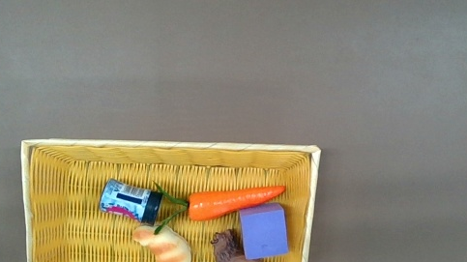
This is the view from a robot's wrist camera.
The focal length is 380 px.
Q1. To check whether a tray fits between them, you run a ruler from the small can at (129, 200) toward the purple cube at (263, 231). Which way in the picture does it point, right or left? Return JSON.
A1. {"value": "right"}

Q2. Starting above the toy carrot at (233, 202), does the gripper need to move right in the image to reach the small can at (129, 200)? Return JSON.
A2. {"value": "no"}

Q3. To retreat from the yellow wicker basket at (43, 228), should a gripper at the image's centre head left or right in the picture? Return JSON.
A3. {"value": "right"}

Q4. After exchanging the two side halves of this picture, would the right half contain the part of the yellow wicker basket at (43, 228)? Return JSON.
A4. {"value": "yes"}

